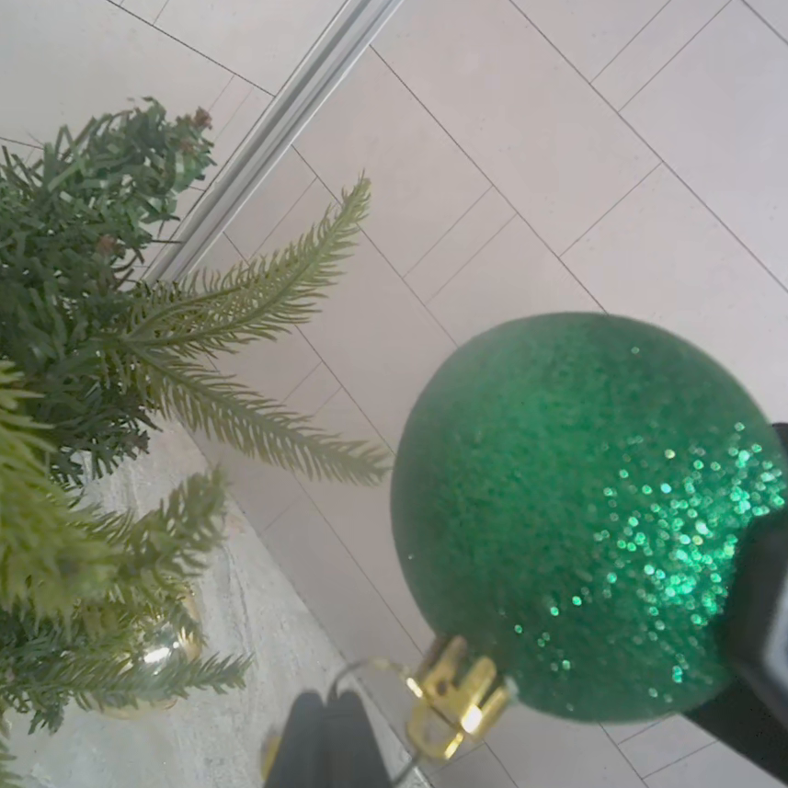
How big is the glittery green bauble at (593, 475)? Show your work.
Real span ≈ 5.2 cm
Opposite edges: (519, 688), (646, 324)
Span in the image = √((646 - 519)² + (688 - 324)²) = 386 px
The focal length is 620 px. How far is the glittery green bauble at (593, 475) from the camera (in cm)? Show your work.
Depth = focal length × real span / span in the image = 620 × 5.2 / 386 = 8.4 cm
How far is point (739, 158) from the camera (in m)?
0.544
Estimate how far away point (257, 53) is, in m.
0.597
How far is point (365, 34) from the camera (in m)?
0.643
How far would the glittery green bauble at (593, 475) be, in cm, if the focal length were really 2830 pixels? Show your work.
Depth = focal length × real span / span in the image = 2830 × 5.2 / 386 = 38.1 cm
